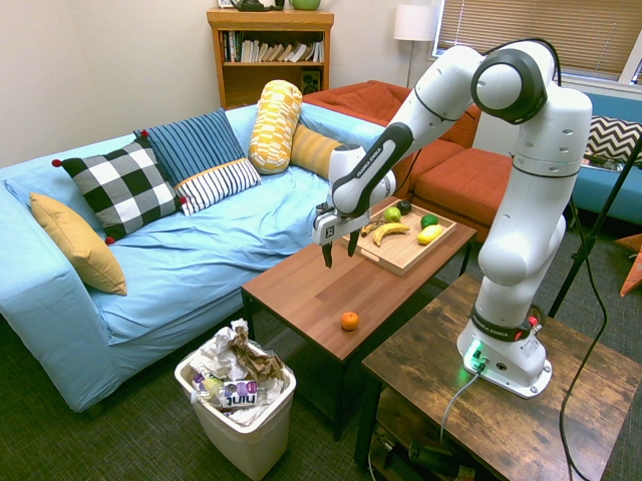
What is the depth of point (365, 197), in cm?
88.0
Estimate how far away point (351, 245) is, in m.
1.179
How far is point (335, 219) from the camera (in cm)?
105.7
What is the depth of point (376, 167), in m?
0.836
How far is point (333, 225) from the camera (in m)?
1.066
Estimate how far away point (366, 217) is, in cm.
114.9
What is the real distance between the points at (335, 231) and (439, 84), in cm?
47.1
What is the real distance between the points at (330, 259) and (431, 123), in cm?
48.5
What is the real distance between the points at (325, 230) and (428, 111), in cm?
40.9
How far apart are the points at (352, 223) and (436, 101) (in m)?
0.445
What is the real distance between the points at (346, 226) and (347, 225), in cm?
0.4
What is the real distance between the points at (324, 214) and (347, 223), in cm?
8.8
